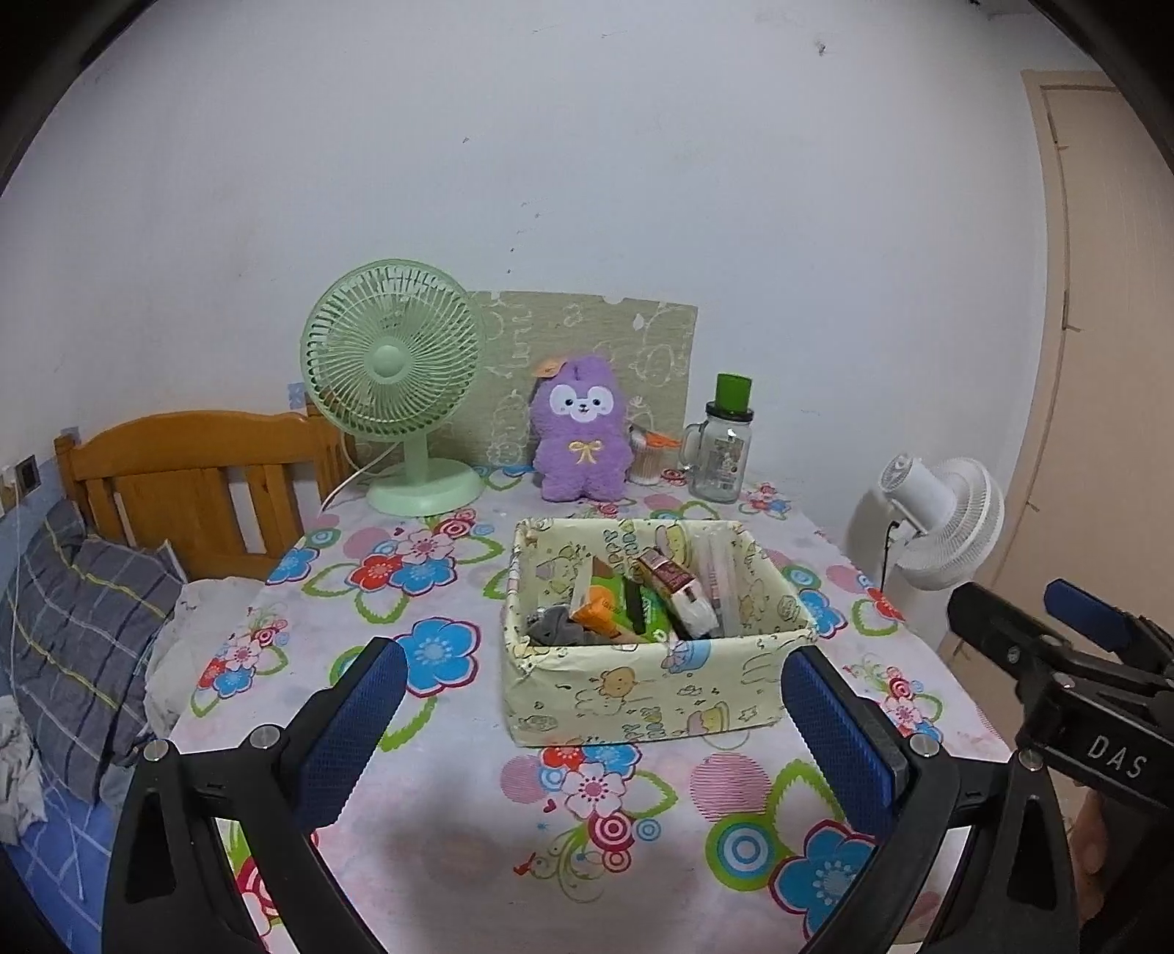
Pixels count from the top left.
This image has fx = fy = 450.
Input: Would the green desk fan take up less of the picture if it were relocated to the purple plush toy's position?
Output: Yes.
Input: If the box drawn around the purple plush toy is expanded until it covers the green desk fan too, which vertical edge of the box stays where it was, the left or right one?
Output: Right.
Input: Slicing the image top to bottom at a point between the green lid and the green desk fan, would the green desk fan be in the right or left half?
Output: Left.
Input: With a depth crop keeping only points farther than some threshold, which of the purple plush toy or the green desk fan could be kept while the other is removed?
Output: The purple plush toy.
